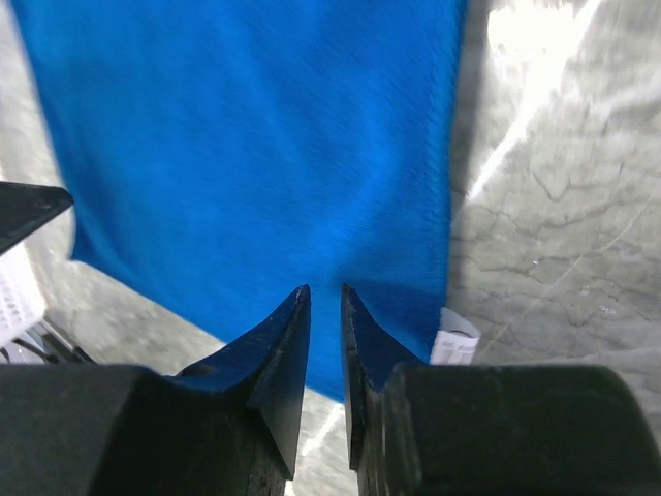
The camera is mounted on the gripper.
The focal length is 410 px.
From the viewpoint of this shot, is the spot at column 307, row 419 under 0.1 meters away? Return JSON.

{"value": false}

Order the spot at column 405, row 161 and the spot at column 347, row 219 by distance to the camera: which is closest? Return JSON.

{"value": "spot at column 405, row 161"}

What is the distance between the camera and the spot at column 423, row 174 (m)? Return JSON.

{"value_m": 0.128}

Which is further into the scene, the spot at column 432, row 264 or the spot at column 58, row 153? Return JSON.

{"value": "spot at column 58, row 153"}

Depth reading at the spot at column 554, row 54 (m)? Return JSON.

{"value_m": 0.101}

